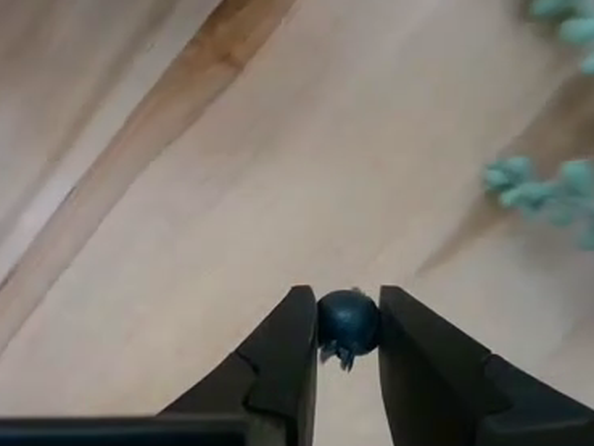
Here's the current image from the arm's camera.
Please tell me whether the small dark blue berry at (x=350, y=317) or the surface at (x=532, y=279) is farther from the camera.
The surface at (x=532, y=279) lies farther out.
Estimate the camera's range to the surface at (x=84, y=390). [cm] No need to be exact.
18 cm from the camera.
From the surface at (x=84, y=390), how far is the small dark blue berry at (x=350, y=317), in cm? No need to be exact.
About 12 cm.
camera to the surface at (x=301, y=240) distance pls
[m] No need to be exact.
0.17 m, roughly.
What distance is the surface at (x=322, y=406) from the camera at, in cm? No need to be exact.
It's 21 cm away.
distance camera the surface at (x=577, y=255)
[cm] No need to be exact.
19 cm or so.
